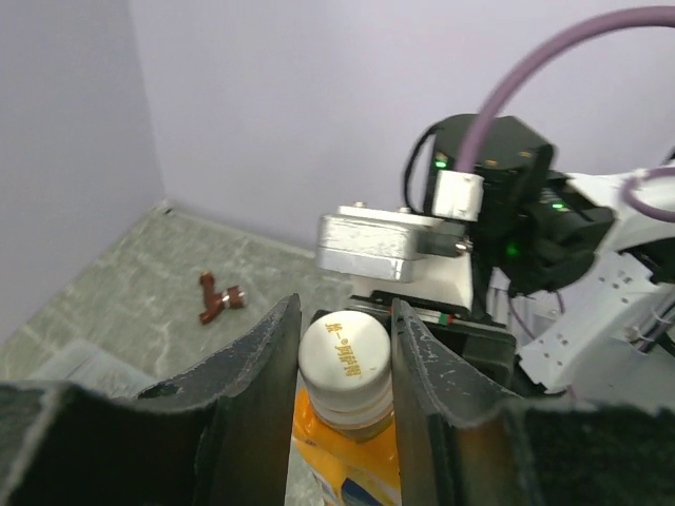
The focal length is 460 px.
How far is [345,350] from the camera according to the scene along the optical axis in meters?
0.12

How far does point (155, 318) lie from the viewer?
76.9cm

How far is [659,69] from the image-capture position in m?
0.58

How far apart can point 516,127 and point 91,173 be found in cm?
74.1

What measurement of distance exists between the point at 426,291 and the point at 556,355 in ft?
1.36

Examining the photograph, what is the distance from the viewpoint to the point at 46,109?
0.67 m

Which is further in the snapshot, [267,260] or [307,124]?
[267,260]

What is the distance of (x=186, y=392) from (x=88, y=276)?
0.85 metres

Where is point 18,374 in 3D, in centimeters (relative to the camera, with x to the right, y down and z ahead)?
(-45.4, 17.4, 67.4)

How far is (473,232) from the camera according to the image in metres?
0.27

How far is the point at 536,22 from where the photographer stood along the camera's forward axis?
59.2cm

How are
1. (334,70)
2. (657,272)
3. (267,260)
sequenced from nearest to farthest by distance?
(657,272), (334,70), (267,260)

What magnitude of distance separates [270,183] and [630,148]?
2.032 ft

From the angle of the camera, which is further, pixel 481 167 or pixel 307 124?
pixel 307 124

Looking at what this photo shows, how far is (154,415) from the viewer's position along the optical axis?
3.4 cm

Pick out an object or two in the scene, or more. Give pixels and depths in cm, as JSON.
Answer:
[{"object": "white cap", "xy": [344, 352], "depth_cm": 11.8}]

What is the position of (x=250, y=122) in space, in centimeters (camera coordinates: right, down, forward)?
(-15.4, -23.2, 82.6)

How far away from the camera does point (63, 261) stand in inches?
30.77
